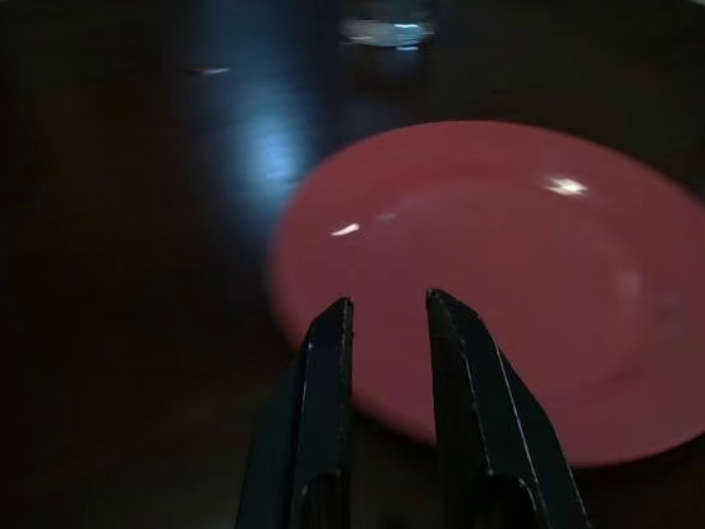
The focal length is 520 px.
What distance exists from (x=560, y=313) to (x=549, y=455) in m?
0.167

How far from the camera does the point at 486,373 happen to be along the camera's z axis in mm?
80

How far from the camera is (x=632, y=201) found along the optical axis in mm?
264

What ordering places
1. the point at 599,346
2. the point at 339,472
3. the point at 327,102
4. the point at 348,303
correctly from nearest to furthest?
the point at 339,472 < the point at 348,303 < the point at 599,346 < the point at 327,102

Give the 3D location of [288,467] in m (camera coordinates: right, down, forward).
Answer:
(-0.008, 0.026, 0.068)

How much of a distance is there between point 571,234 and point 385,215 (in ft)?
0.310

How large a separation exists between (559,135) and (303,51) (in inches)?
9.48

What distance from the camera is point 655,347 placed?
0.667ft

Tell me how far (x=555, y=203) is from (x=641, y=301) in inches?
2.81

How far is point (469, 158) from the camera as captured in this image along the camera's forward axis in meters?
0.293

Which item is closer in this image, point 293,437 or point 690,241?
point 293,437

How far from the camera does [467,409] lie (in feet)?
0.249

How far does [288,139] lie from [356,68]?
0.119 metres

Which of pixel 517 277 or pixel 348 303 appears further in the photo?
pixel 517 277

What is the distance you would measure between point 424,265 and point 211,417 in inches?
4.50

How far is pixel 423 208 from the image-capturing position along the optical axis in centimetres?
27.1

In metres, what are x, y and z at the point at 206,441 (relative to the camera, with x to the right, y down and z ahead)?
(-0.053, 0.064, 0.187)

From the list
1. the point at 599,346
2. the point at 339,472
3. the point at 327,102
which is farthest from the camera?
the point at 327,102

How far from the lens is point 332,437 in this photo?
0.231 ft

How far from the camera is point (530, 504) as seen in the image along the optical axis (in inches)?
2.47

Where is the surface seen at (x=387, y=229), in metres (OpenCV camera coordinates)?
(0.018, -0.018, 0.259)

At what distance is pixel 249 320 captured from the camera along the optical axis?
0.225 meters

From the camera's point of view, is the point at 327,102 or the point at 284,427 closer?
the point at 284,427
